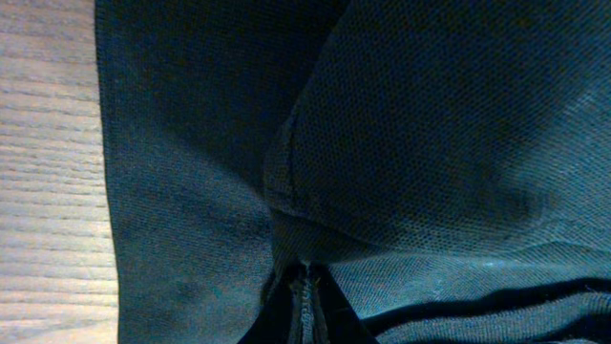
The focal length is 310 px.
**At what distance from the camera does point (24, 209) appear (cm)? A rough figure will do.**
About 10 centimeters.

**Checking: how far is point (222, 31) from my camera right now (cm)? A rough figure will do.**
Around 8 centimeters.

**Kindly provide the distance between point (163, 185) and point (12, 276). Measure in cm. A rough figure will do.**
Somewhere around 7 centimeters.

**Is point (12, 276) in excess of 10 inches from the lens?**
no

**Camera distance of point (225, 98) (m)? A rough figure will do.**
Around 0.08 meters.

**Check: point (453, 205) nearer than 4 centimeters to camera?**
no

